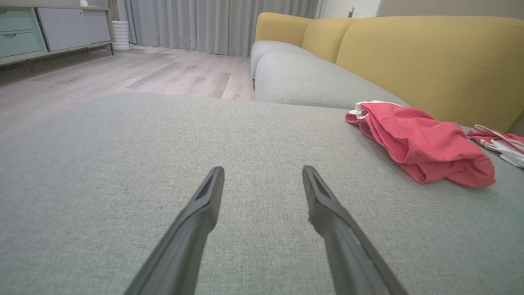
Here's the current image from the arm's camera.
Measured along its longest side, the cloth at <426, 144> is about 18 centimetres.
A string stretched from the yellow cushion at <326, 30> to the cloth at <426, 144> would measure 197 centimetres.
